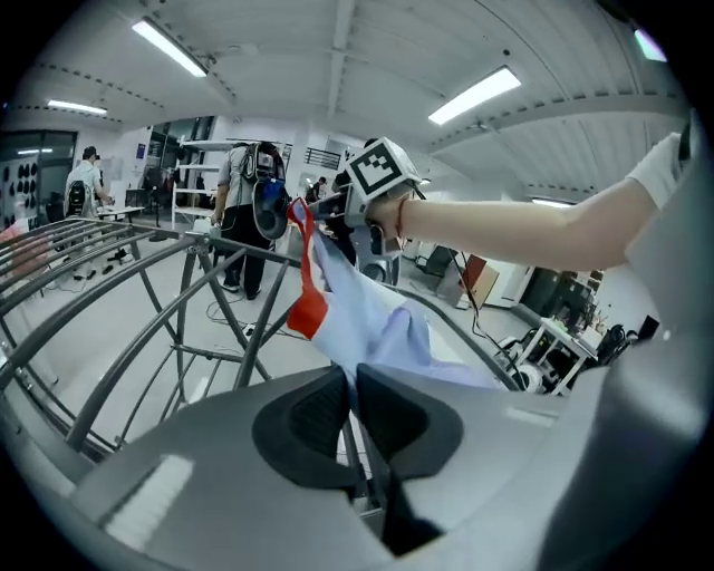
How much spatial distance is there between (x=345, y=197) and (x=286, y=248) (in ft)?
10.65

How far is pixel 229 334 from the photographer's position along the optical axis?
1.12 m

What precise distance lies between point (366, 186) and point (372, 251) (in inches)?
3.67

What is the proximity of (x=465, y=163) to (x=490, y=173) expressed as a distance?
577 mm

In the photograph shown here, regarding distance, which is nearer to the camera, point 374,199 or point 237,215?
point 374,199

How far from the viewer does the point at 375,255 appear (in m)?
0.25

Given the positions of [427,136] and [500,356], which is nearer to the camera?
[500,356]

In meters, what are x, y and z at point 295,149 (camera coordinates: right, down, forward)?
(-0.996, -2.365, 2.476)

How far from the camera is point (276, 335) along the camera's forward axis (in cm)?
127.7

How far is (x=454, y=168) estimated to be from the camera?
114.08 inches

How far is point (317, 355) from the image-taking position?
1.22m

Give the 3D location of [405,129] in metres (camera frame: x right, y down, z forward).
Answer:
(1.012, -2.827, 2.410)

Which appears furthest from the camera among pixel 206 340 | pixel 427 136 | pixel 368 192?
pixel 427 136

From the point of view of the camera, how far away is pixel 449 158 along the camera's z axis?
277.2 centimetres

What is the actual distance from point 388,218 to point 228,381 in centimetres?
119.9

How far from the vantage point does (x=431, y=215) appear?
7.96 inches

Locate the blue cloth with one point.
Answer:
(373,323)

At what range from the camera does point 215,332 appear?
42.60 inches
